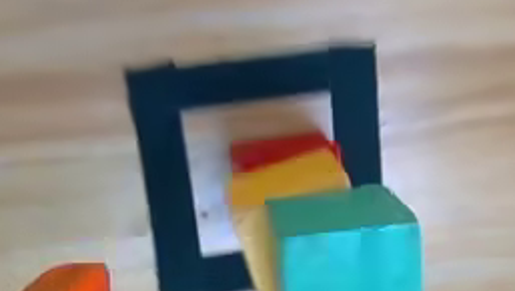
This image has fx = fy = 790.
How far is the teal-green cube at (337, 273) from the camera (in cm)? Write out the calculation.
Real span ≈ 4.2 cm
Opposite edges: (278, 281), (421, 262)
Span in the image = sqrt((421 - 278)^2 + (281 - 262)^2) = 144 px
Depth = focal length * real span / span in the image = 790 * 4.2 / 144 = 23.0 cm
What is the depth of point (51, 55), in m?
0.311
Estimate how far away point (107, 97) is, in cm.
31.9
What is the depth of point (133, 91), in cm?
31.9
